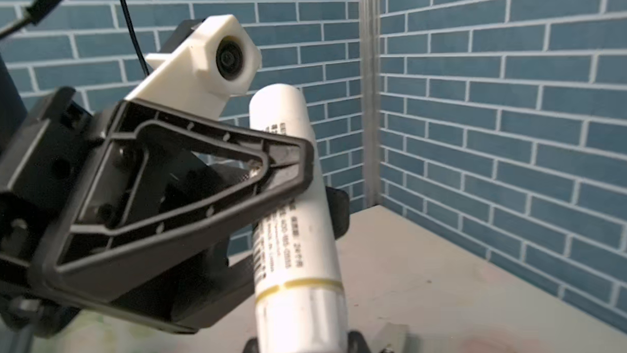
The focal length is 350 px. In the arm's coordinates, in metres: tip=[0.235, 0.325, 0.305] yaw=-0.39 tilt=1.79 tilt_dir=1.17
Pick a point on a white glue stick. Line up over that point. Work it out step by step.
White glue stick: pixel (293, 236)
Spot straight below the gripper: (297, 352)
Offset right in the picture ~ 0.001 m
Offset up in the picture ~ 0.010 m
Picture right, in the arm's axes = (cos(yaw), sin(yaw)) = (cos(-0.39), sin(-0.39)) = (0.925, -0.380)
Picture up, in the arm's axes = (-sin(yaw), cos(yaw)) = (0.380, 0.925)
Move = offset right * picture right + offset up * picture up = 0.001 * (0.925, -0.380) + 0.010 * (0.380, 0.925) = (0.005, 0.009) m
Goal = tip + move = (0.235, 0.325) + (0.005, 0.009) = (0.240, 0.334) m
Length of the move = sqrt(0.005**2 + 0.009**2) = 0.010 m
Already lined up (within 0.02 m)? 0.010 < 0.02, so yes
